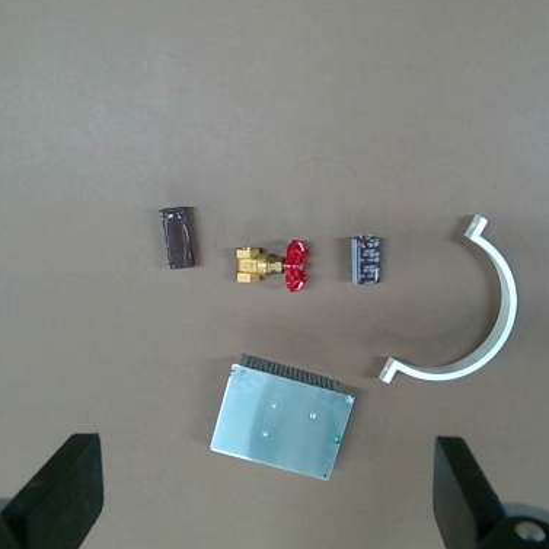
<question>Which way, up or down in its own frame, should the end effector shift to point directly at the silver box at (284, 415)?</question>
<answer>down</answer>
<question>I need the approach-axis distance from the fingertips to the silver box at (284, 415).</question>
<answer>around 406 mm</answer>
